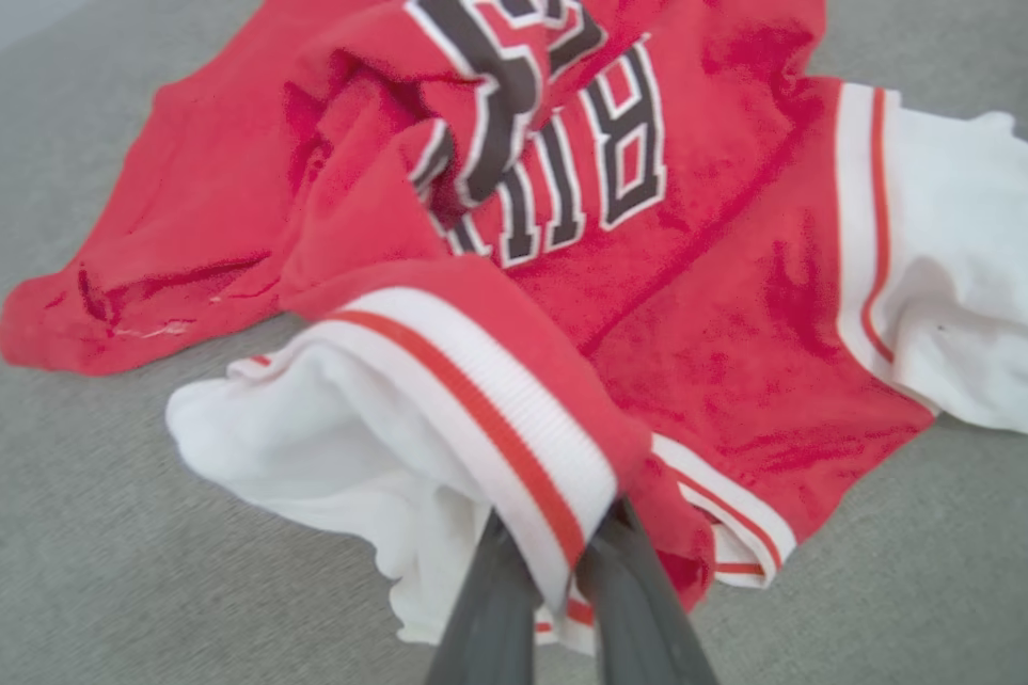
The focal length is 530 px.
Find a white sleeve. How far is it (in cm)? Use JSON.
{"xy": [1009, 217], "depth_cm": 15.6}
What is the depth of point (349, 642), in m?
0.167
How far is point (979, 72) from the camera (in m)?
0.204
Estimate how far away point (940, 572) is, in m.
0.175
